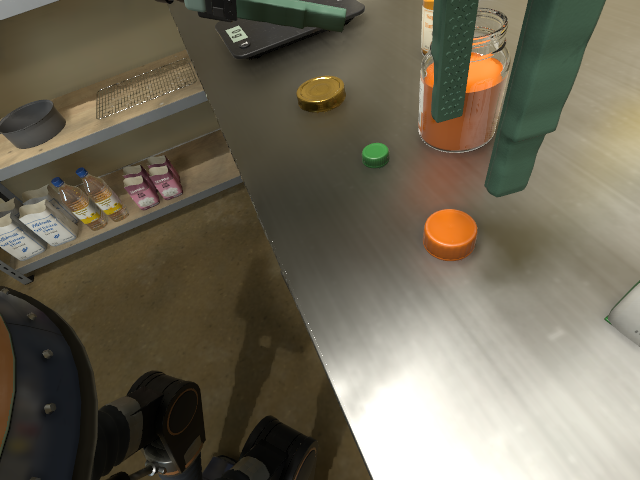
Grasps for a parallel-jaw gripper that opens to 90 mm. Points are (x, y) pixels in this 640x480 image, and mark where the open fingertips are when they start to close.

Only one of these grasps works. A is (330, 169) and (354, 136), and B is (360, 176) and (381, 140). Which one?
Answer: B

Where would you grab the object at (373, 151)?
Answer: [[351, 145], [402, 171]]

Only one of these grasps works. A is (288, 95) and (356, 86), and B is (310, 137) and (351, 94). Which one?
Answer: A

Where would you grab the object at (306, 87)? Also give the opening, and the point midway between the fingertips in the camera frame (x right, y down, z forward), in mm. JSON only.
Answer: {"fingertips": [[289, 104], [353, 89]], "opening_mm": 80, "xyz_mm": [2, -176, 443]}

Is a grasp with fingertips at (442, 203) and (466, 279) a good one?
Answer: Yes

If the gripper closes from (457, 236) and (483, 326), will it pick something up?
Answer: No

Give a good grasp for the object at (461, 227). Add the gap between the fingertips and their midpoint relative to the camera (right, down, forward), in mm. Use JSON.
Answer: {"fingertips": [[409, 234], [489, 245]], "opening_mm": 59, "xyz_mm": [100, 0, 280]}

